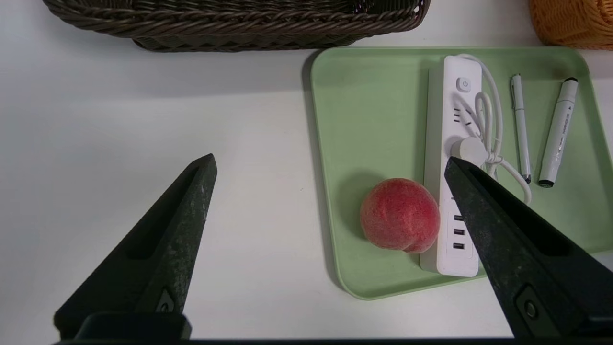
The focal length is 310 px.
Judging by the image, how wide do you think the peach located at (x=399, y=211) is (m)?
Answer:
About 0.070 m.
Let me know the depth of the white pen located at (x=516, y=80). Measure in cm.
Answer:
About 38.4 cm.
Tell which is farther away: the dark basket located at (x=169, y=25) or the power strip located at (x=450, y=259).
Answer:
The power strip.
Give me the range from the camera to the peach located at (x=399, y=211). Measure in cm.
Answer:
About 26.4 cm.
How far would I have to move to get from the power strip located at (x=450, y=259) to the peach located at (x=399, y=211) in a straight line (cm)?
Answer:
About 9.2 cm.
